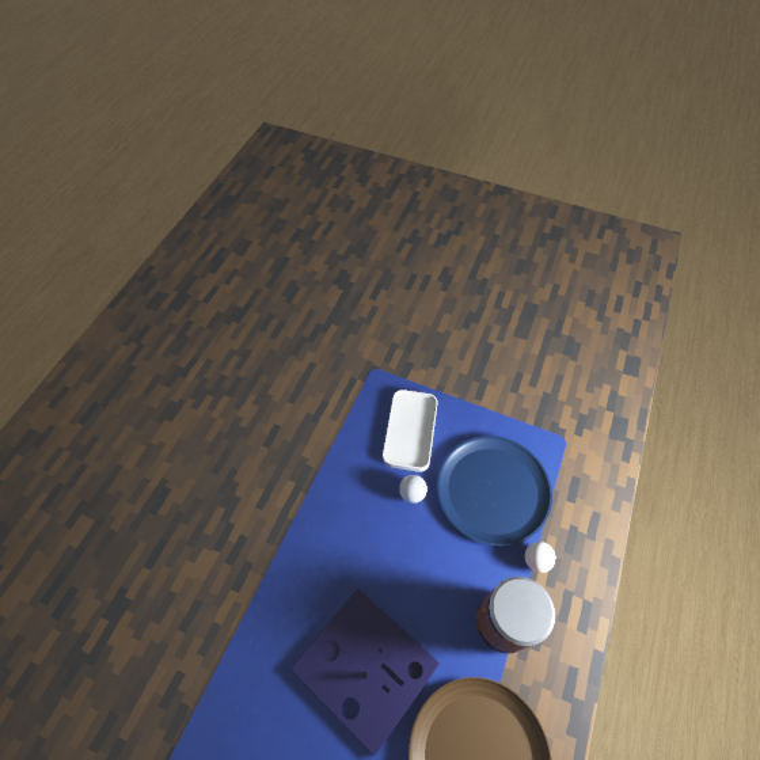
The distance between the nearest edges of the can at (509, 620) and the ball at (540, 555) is 3.9 centimetres.
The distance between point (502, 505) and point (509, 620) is 20.1 centimetres.
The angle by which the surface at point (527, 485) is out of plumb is 90°.
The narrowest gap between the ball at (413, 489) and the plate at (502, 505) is 1.6 centimetres.
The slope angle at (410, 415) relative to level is 0°.
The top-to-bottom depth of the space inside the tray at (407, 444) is 1.0 centimetres.
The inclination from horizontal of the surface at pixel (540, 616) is 0°.
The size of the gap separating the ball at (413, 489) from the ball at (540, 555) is 15.4 centimetres.
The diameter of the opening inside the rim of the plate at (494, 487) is 16.1 centimetres.
